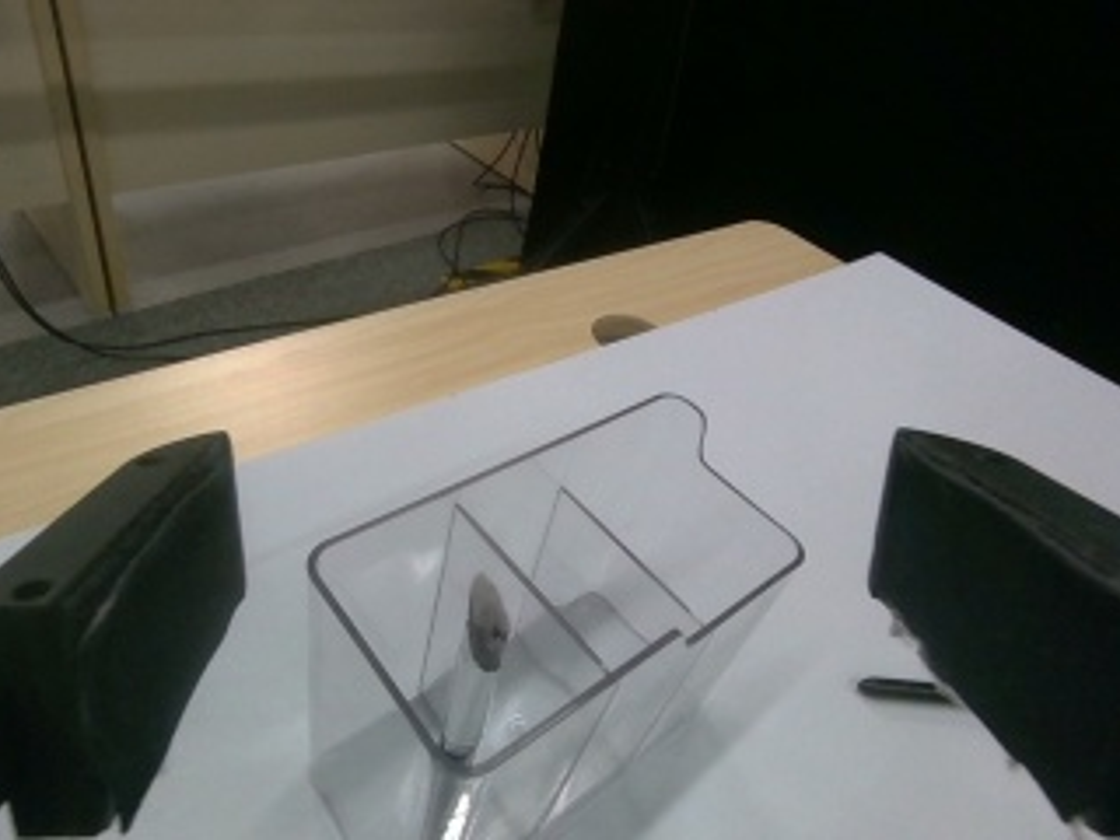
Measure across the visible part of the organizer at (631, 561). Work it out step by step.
True size ≈ 14.3 cm
Edge pixels: (314, 740), (788, 532)
Size in pixels = √((788 - 314)² + (740 - 532)²) = 518 px
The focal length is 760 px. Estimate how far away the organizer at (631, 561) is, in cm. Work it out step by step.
Distance from the camera = focal length · true size / size in pixels = 760 · 14.3 / 518 = 21.0 cm
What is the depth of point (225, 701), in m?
0.240
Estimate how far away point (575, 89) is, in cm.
130.5
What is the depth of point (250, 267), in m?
1.646
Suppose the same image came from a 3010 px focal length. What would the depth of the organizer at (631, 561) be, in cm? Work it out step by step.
Distance from the camera = focal length · true size / size in pixels = 3010 · 14.3 / 518 = 83.1 cm
